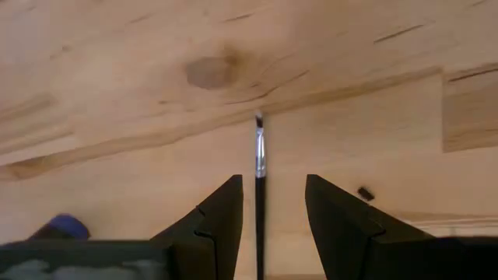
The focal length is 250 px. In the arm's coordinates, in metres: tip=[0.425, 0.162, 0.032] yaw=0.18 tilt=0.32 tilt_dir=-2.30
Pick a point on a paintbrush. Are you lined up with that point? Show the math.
Paintbrush: pixel (259, 175)
Spot straight below the gripper: (289, 142)
Error right in the image ≈ -0.015 m
Error up in the image ≈ -0.023 m
Image right, in the arm's axes = (cos(yaw), sin(yaw)) = (cos(0.18), sin(0.18)) = (0.984, 0.179)
Image up, in the arm's axes = (-sin(yaw), cos(yaw)) = (-0.179, 0.984)
Move = error right × image right + error up × image up = -0.015 × (0.984, 0.179) + (-0.023) × (-0.179, 0.984) = (-0.011, -0.025) m
Target = tip + move = (0.425, 0.162) + (-0.011, -0.025) = (0.414, 0.137) m
Distance to move = √((-0.011)² + (-0.025)²) = 0.027 m
Lined up (within 0.02 m)? 0.027 ≥ 0.02, so no
